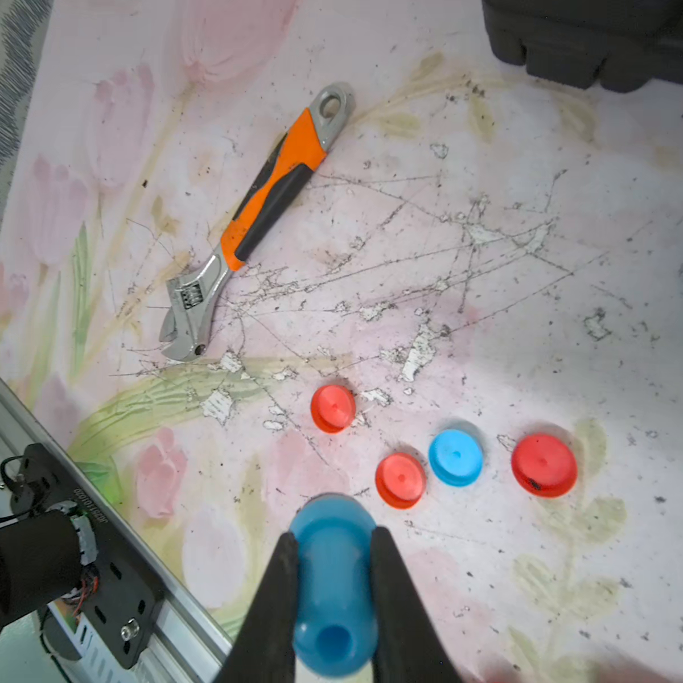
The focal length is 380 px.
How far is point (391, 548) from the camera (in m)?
0.085
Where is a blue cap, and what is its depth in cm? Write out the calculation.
Pixel: (453, 451)
Opposite edges: (429, 458), (482, 458)
Apparent size = 482 - 429 = 53 px
Physical size ≈ 2.6 cm
Depth = focal length × physical size / apparent size = 380 × 2.6 / 53 = 18.6 cm
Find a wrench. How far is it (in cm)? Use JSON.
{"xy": [301, 150], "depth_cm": 22.6}
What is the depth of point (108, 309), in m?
0.327
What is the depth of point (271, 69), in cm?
25.5
